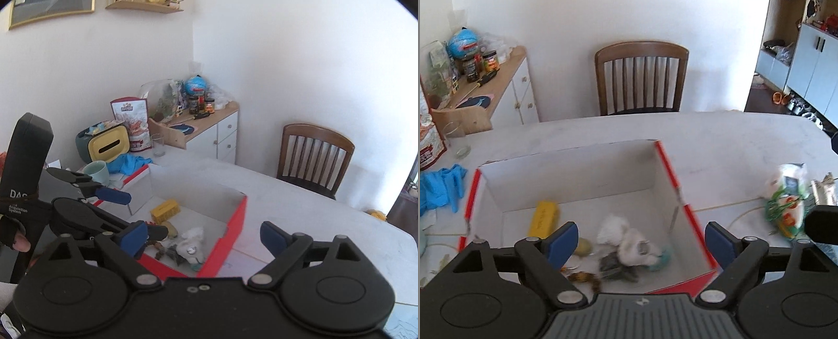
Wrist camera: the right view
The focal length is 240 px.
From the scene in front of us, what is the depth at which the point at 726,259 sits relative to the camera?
0.343 ft

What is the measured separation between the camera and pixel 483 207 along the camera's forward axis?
307 millimetres

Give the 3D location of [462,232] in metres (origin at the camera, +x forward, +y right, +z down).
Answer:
(0.354, -0.302, 0.113)

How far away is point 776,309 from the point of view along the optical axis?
0.155 ft

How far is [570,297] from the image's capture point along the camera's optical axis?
6.1 cm

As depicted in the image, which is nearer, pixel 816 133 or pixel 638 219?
pixel 638 219

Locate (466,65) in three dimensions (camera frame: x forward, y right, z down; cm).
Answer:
(72.8, -63.6, -40.2)

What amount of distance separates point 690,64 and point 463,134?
1144mm

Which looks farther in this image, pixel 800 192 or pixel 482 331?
pixel 800 192

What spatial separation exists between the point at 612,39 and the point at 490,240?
1049 mm

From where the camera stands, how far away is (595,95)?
124.7 cm

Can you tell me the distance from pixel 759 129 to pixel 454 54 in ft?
3.913

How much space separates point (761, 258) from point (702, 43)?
1.317 meters

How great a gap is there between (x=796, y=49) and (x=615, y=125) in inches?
102.16

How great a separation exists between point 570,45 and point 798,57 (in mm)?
2390

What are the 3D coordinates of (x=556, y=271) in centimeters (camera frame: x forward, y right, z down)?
(7.7, -2.6, 3.5)

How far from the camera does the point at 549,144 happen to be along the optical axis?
52.4 centimetres

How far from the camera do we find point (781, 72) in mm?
2311

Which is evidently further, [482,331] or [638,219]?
[638,219]

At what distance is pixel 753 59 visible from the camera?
4.048 ft

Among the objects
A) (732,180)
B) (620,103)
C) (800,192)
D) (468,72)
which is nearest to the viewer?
(800,192)

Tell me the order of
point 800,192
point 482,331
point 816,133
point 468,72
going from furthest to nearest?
1. point 468,72
2. point 816,133
3. point 800,192
4. point 482,331

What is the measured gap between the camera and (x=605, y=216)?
0.389 meters
